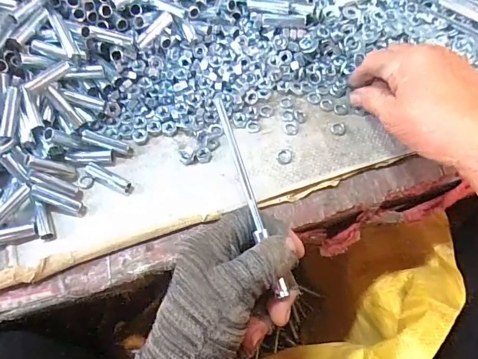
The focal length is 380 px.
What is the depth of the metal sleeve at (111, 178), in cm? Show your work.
Opposite edges: (85, 166), (132, 191)
Real span: about 4.7 cm
Apparent span = sqrt((132 - 85)^2 + (191 - 166)^2) = 53 px
Depth = focal length * real span / apparent span = 380 * 4.7 / 53 = 33.7 cm
